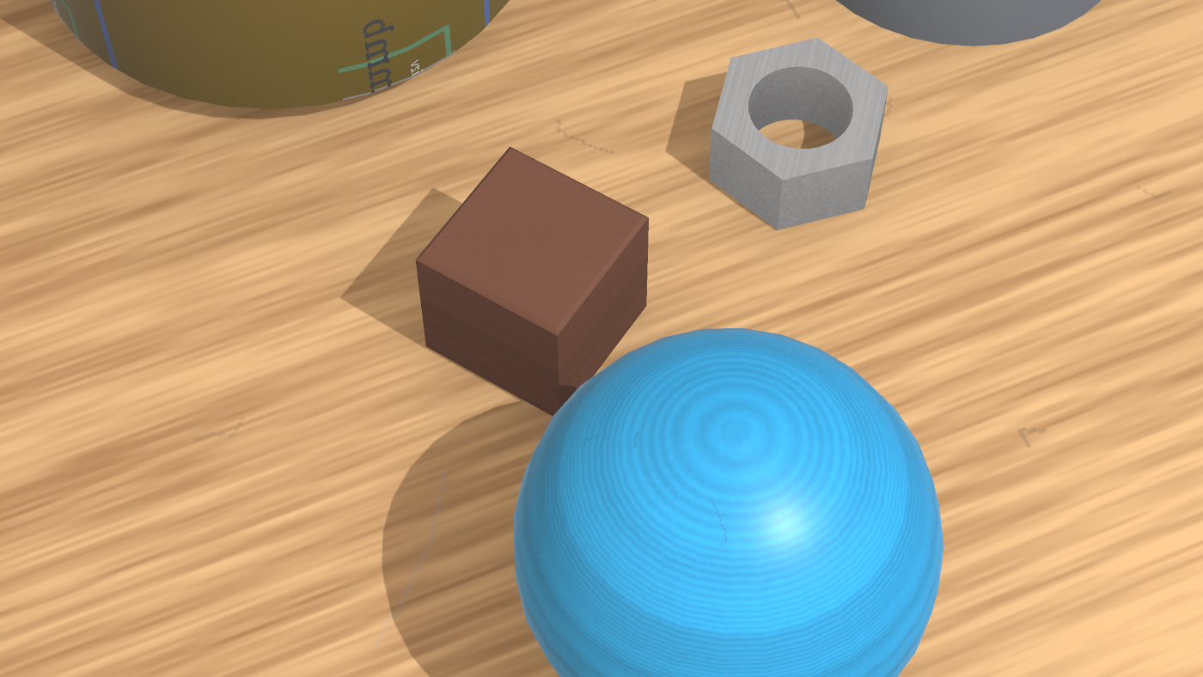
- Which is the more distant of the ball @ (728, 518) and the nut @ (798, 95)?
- My answer is the nut.
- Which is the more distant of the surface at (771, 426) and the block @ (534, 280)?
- My answer is the block @ (534, 280).
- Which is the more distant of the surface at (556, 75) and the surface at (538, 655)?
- My answer is the surface at (556, 75).
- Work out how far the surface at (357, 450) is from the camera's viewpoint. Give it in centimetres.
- 34.6 cm.
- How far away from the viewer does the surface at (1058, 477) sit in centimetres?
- It's 34.3 cm away.
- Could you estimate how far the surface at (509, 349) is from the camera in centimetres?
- 34.0 cm from the camera.
